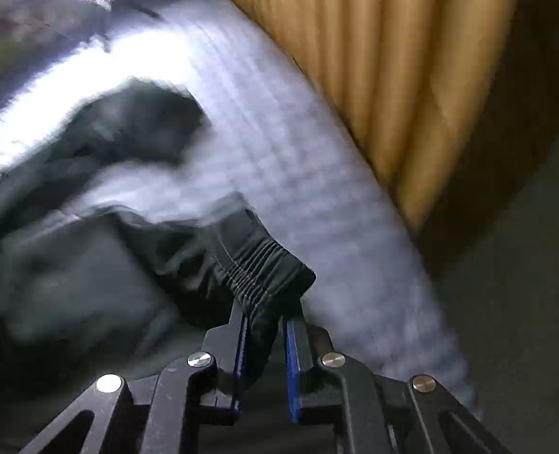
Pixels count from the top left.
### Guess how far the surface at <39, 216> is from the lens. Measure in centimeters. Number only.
26.3

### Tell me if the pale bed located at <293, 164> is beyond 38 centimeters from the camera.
No.

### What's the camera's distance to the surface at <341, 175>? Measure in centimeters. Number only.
24.4

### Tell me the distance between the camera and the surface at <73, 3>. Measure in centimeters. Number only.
73.3

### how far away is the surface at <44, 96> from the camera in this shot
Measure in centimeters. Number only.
43.5

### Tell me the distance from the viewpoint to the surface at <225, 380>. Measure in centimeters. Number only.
6.9

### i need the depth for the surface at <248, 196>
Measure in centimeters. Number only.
24.4

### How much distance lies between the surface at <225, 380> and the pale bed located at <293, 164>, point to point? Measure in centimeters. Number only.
21.0

